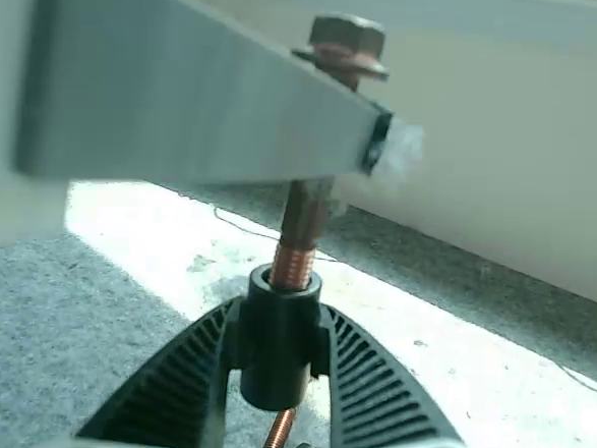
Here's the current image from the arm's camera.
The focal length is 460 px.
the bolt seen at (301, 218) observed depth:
11.4 centimeters.
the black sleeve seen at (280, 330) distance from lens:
11.8 centimeters.
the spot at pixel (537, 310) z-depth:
39.8 centimeters.
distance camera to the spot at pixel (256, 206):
50.3 centimeters.
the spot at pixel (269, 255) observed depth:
41.7 centimeters.
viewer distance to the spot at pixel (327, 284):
38.9 centimeters.
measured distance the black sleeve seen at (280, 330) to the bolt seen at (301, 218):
2.9 centimeters.
